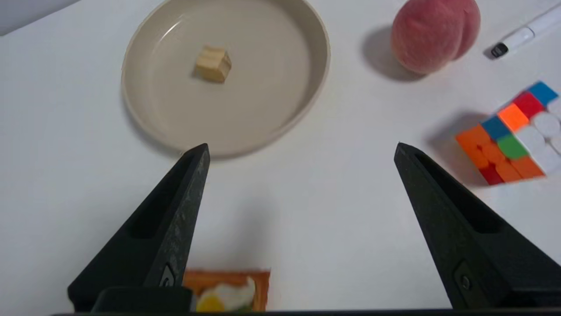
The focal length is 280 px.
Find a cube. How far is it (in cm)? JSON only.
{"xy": [213, 63], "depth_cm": 29.3}
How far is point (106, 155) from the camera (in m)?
0.300
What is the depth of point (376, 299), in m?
0.229
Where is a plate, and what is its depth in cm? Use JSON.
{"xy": [281, 88], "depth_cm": 30.5}
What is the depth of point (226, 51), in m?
0.328
